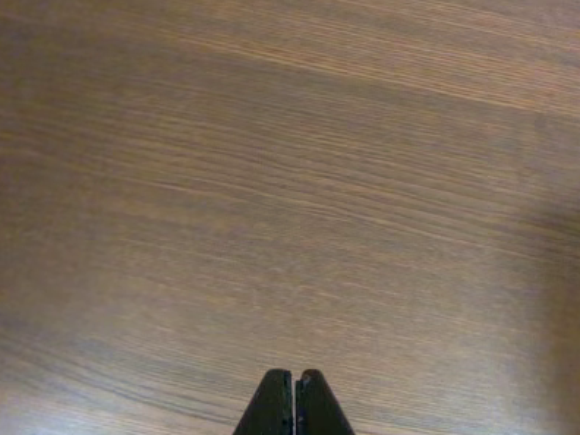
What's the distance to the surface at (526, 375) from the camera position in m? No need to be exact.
0.33
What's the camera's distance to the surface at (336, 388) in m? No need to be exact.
0.34
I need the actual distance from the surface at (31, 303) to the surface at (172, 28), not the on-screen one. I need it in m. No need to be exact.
0.24
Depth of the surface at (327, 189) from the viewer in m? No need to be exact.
0.35
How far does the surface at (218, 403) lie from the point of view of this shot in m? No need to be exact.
0.35
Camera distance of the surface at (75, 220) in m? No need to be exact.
0.36
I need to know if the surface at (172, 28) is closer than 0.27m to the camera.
No.
